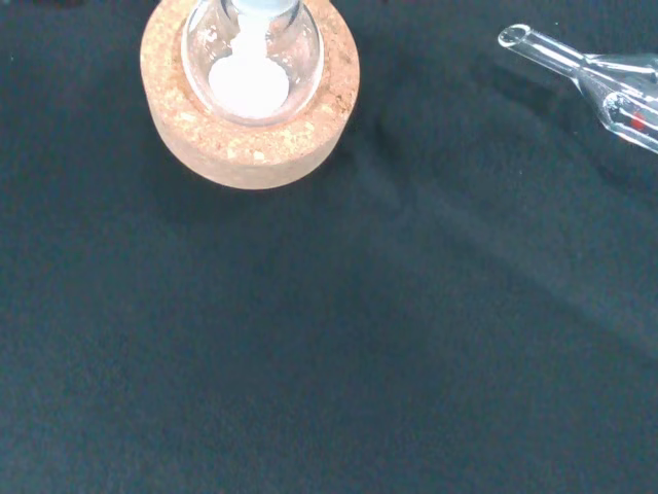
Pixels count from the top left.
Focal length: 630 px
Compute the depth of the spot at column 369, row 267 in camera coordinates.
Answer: 24.8 cm
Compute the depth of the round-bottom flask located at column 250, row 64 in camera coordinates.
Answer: 21.0 cm
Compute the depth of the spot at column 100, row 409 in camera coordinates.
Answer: 21.8 cm
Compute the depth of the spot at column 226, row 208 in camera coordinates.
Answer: 24.2 cm
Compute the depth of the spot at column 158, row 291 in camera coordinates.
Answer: 23.1 cm
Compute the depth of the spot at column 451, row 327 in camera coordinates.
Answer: 24.9 cm
